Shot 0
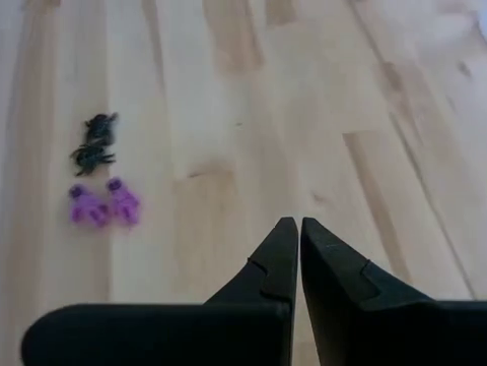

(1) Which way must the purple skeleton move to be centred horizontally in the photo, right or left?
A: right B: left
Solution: A: right
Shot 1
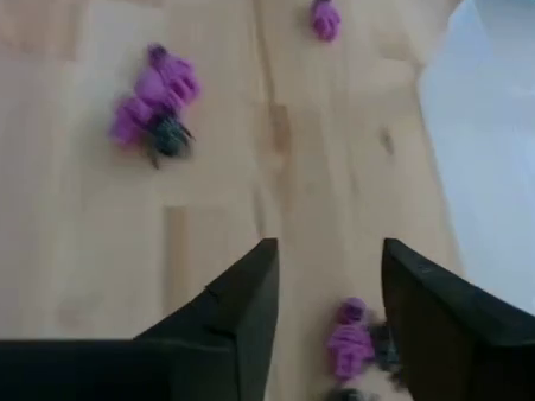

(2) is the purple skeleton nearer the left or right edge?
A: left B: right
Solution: B: right
